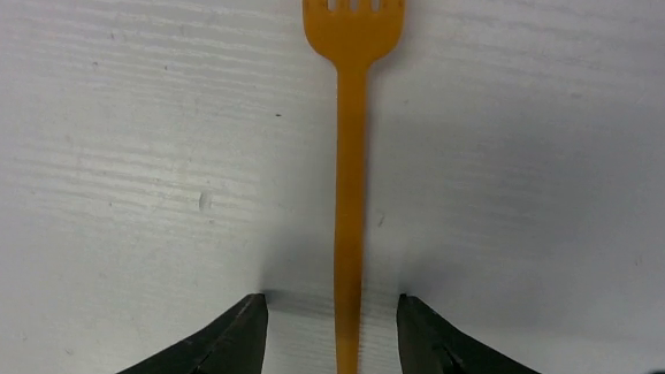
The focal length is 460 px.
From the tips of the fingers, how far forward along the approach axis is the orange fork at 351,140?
0.018 meters
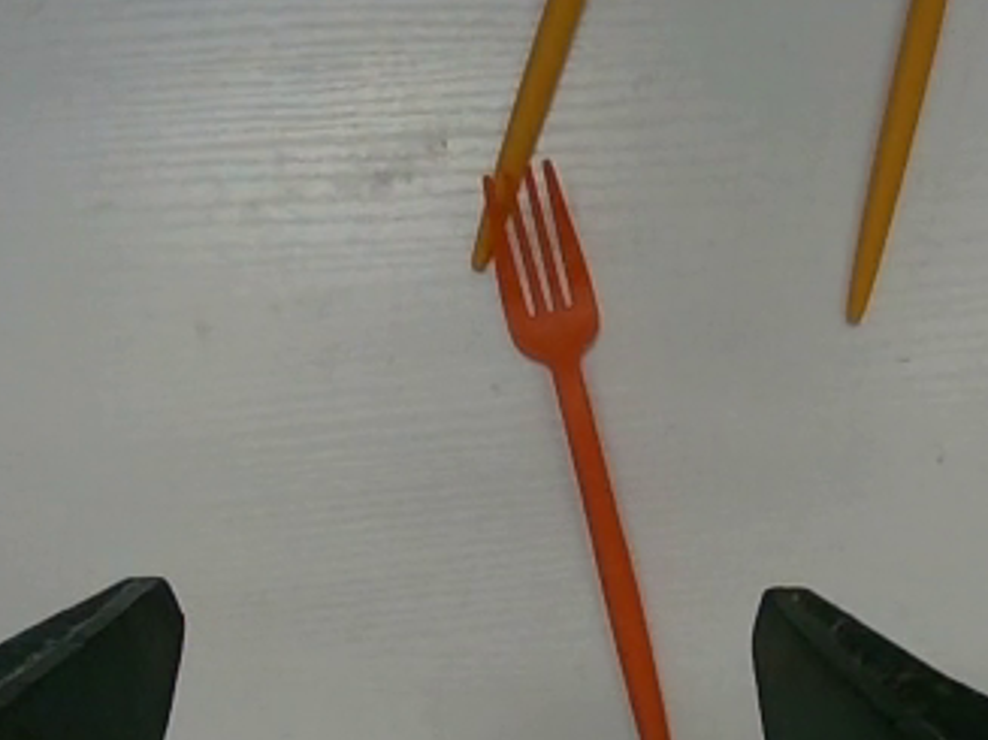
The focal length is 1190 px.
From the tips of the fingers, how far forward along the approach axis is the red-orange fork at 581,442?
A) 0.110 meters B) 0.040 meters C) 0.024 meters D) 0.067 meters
A)
